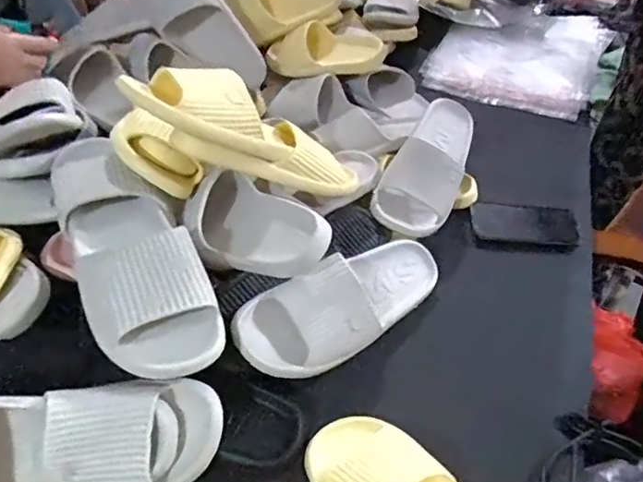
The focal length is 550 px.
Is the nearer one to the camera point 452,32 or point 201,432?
point 201,432

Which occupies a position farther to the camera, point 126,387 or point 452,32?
point 452,32

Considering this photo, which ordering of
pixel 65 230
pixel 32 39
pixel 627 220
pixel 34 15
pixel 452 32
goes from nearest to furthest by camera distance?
pixel 65 230
pixel 32 39
pixel 34 15
pixel 452 32
pixel 627 220

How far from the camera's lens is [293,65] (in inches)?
39.28

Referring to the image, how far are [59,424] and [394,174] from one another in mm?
472

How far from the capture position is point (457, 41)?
1.130m

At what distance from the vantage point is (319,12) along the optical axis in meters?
0.987

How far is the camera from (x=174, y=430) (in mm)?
553

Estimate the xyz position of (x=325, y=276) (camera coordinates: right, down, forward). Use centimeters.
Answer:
(0.7, 3.9, 62.8)

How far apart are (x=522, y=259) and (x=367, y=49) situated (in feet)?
1.520

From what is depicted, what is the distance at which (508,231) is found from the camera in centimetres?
79.1

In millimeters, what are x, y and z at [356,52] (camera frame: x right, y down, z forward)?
(65, -341, 982)

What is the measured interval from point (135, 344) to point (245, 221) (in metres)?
0.179

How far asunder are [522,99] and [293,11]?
0.463 m

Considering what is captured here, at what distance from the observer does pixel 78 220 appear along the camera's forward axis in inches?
24.50

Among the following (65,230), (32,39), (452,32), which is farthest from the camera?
(452,32)

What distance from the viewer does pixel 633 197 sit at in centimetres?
123.4

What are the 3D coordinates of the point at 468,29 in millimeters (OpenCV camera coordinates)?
(325, -468, 1166)

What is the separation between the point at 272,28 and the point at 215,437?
72.4 centimetres

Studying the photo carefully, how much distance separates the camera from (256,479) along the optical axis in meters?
0.568

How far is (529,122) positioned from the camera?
1.035 m

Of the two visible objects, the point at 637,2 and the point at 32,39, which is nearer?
the point at 32,39

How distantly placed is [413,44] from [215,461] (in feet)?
2.950
